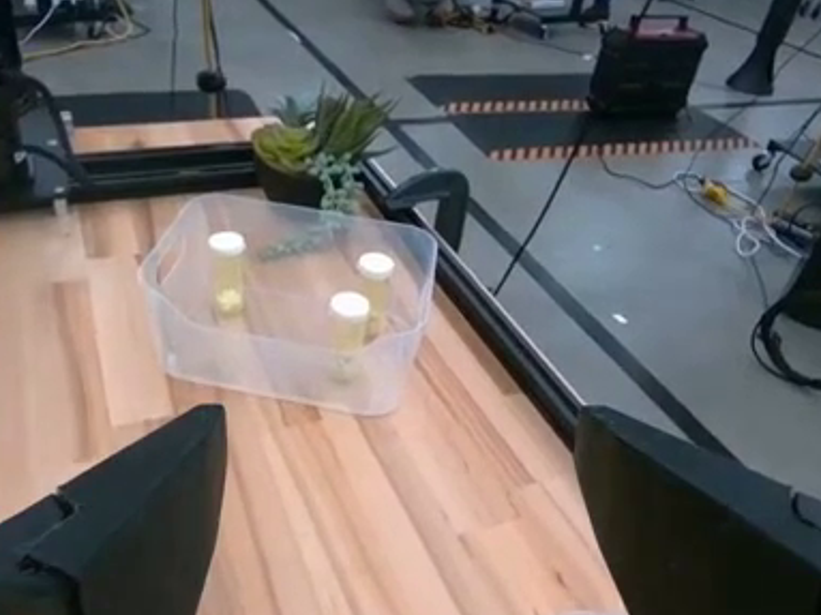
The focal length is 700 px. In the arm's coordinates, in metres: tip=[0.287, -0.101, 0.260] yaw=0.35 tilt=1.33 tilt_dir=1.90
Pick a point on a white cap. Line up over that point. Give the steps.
White cap: pixel (376, 264)
Going straight down, the gripper lands: below the picture
Gap right in the picture ~ 0.029 m
Gap up in the picture ~ 0.372 m
Picture right, in the arm's axes = (cos(yaw), sin(yaw)) = (cos(0.35), sin(0.35)) = (0.939, 0.343)
Picture up, in the arm's axes = (-sin(yaw), cos(yaw)) = (-0.343, 0.939)
Move = gap right * picture right + gap up * picture up = 0.029 * (0.939, 0.343) + 0.372 * (-0.343, 0.939) = (-0.100, 0.359) m
Goal = tip + move = (0.287, -0.101) + (-0.100, 0.359) = (0.187, 0.258) m
Distance to move = sqrt((-0.100)**2 + 0.359**2) = 0.373 m
Lined up to begin with (within 0.02 m)? 0.373 >= 0.02, so no
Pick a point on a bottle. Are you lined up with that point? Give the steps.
Bottle: pixel (346, 301)
Going straight down, the gripper lands: below the picture
Gap right in the picture ~ 0.007 m
Gap up in the picture ~ 0.325 m
Picture right, in the arm's axes = (cos(yaw), sin(yaw)) = (cos(0.35), sin(0.35)) = (0.939, 0.343)
Picture up, in the arm's axes = (-sin(yaw), cos(yaw)) = (-0.343, 0.939)
Move = gap right * picture right + gap up * picture up = 0.007 * (0.939, 0.343) + 0.325 * (-0.343, 0.939) = (-0.105, 0.308) m
Goal = tip + move = (0.287, -0.101) + (-0.105, 0.308) = (0.182, 0.207) m
Distance to move = sqrt((-0.105)**2 + 0.308**2) = 0.325 m
Lined up (within 0.02 m)? 0.325 >= 0.02, so no
